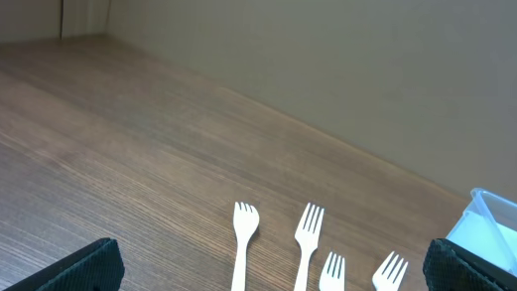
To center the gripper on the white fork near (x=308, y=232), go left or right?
right
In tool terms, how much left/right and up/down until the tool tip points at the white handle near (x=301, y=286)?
right by 0.024 m, then down by 0.186 m
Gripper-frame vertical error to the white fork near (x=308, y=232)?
down by 0.186 m
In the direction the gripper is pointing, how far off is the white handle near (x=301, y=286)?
0.140 m
